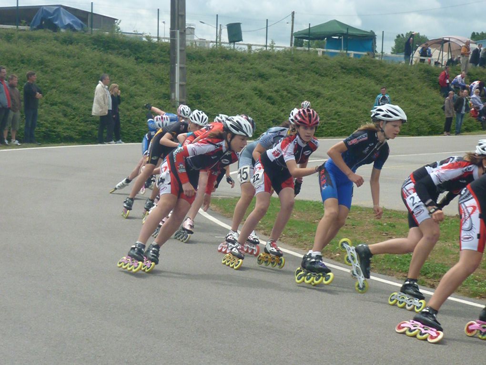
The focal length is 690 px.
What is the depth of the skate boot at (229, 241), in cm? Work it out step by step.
Opposite edges: (236, 231), (221, 253)
Physical size ~ 36.3 cm
Size in the image = sqrt((236 - 221)**2 + (253 - 231)**2) = 27 px
Distance = focal length * physical size / size in the image = 690 * 36.3 / 27 = 927.7 cm
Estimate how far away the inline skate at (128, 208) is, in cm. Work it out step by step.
Opposite edges: (129, 197), (124, 218)
Physical size ~ 37.1 cm
Size in the image = sqrt((129 - 124)**2 + (218 - 197)**2) = 22 px
Distance = focal length * physical size / size in the image = 690 * 37.1 / 22 = 1163.6 cm
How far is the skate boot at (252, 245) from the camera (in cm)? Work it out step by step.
Opposite edges: (253, 230), (253, 256)
Physical size ~ 35.1 cm
Size in the image = 256 - 230 = 26 px
Distance = focal length * physical size / size in the image = 690 * 35.1 / 26 = 931.5 cm
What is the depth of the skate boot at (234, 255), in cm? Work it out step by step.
Opposite edges: (238, 241), (222, 263)
Physical size ~ 34.4 cm
Size in the image = sqrt((238 - 222)**2 + (263 - 241)**2) = 27 px
Distance = focal length * physical size / size in the image = 690 * 34.4 / 27 = 879.1 cm
